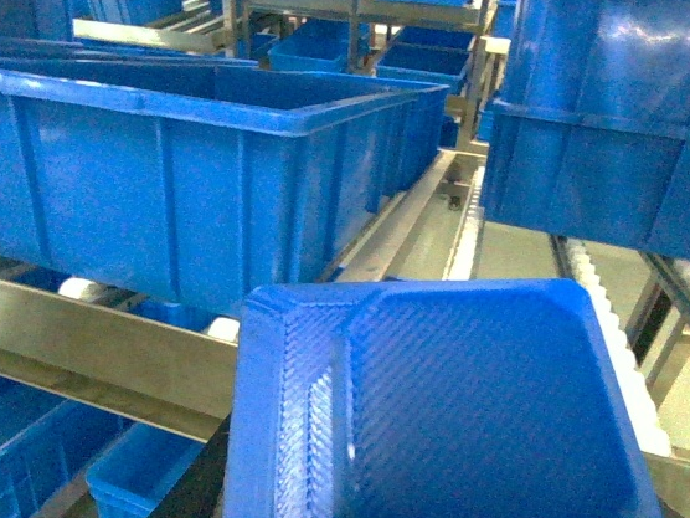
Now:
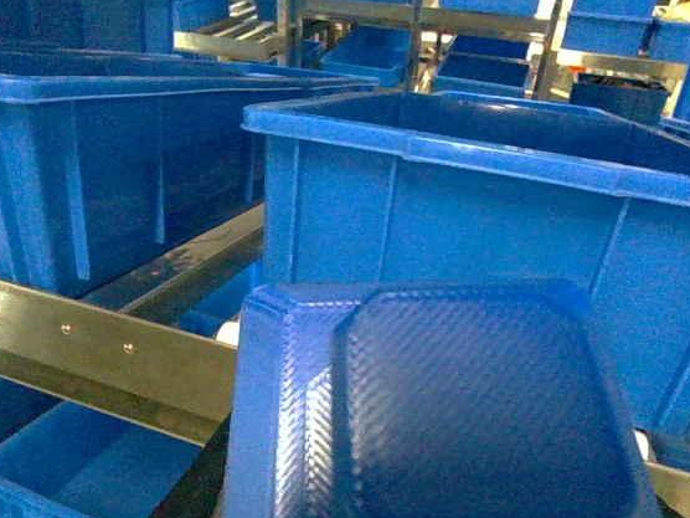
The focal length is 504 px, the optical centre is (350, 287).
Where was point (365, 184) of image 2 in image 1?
[54, 128]
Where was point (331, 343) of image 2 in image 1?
moved
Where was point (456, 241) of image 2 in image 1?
[129, 176]
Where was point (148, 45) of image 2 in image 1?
[42, 32]
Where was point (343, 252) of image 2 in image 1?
[56, 192]
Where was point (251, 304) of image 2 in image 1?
on the gripper
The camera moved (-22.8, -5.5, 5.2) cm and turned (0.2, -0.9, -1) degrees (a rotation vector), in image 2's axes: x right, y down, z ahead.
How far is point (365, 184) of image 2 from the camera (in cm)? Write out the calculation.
In image 1: (54, 128)
Lens distortion: small
Corrected for the turn = (54, 128) rotated by (-0.2, 0.9, 1) degrees = (68, 126)
Disparity in x = 68 - 365 = -297 px
Pixels from centre = 68 - 350 = -282 px
Depth = (focal length · move right - pixels from centre · move ahead) / disparity = (504 · (-22.8) - (-282) · 5.2) / (-297) = (-11491.2 - (-1466.4)) / (-297) = -10024.8 / (-297) = 33.8 cm
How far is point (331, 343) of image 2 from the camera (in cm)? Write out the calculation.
In image 1: it moved, so can't triangulate
Estimated depth ≈ 7.6 cm
